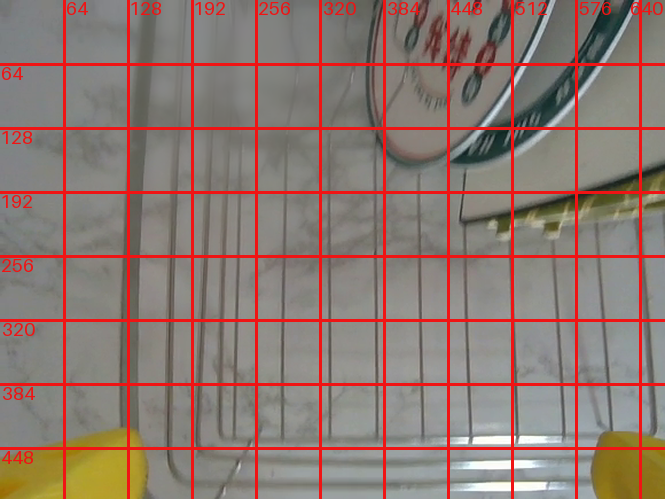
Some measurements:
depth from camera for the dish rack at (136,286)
0.321m.
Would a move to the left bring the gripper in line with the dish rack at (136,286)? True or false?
True.
